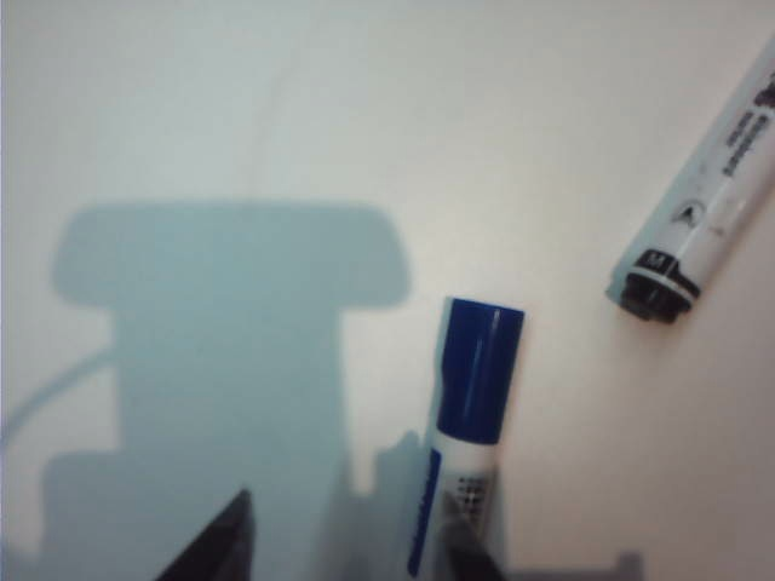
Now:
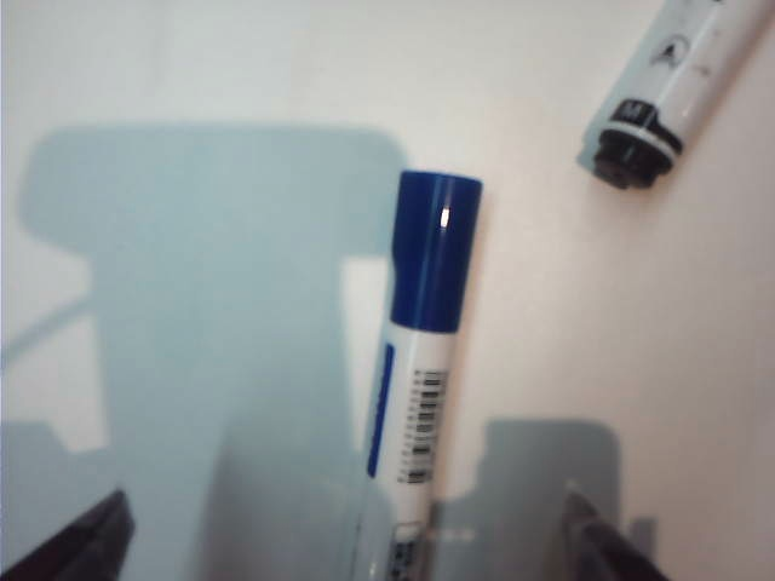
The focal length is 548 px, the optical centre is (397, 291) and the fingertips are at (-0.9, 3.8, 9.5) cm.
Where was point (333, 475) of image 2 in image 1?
[373, 571]
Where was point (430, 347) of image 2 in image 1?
[473, 457]
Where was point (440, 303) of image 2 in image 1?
[483, 417]
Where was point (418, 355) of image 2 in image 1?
[462, 463]
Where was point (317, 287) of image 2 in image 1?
[370, 391]
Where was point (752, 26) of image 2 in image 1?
[759, 195]
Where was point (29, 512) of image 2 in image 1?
out of view
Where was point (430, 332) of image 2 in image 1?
[474, 442]
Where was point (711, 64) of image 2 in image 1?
[724, 227]
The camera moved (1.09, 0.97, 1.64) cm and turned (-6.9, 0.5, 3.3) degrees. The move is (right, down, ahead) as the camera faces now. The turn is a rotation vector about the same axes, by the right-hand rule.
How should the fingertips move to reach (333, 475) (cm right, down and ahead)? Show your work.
In image 1: (373, 571)
Lens distortion: small
Without the rotation = (373, 571) rotated by (6.9, -0.5, -3.3) degrees = (383, 493)
Disparity in x = 383 - 333 = 50 px
Pixels from centre = 383 - 397 = -14 px
Depth = (focal length * move right - pixels from centre * move ahead) / disparity = (548 * 1.09 - (-14) * 1.64) / 50 = (597.32 - (-22.96)) / 50 = 620.28 / 50 = 12.4 cm
Right of the camera = (x - centre x) * depth / focal length = (333 - 397) * 12.4 / 548 = -1.4 cm
Down from the camera = (y - centre y) * depth / focal length = (475 - 291) * 12.4 / 548 = 4.2 cm
From the fingertips = (right, down, depth) - fingertips = (-1.4, 4.2, 12.4) - (-0.9, 3.8, 9.5) = (-0.5, 0.4, 2.9) cm
Would the fingertips close on that exact spot? no
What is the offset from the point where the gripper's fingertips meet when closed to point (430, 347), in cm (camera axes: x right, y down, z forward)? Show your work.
In image 1: (473, 457)
Lens distortion: small
Without the rotation = (473, 457) rotated by (6.9, -0.5, -3.3) degrees = (473, 383)
Disparity in x = 473 - 430 = 43 px
Pixels from centre = 473 - 397 = 76 px
Depth = (focal length * move right - pixels from centre * move ahead) / disparity = (548 * 1.09 - 76 * 1.64) / 43 = (597.32 - 124.64) / 43 = 472.68 / 43 = 11.0 cm
Right of the camera = (x - centre x) * depth / focal length = (430 - 397) * 11.0 / 548 = 0.7 cm
Down from the camera = (y - centre y) * depth / focal length = (347 - 291) * 11.0 / 548 = 1.1 cm
From the fingertips = (right, down, depth) - fingertips = (0.7, 1.1, 11.0) - (-0.9, 3.8, 9.5) = (1.6, -2.7, 1.5) cm
Would the fingertips close on that exact spot? no
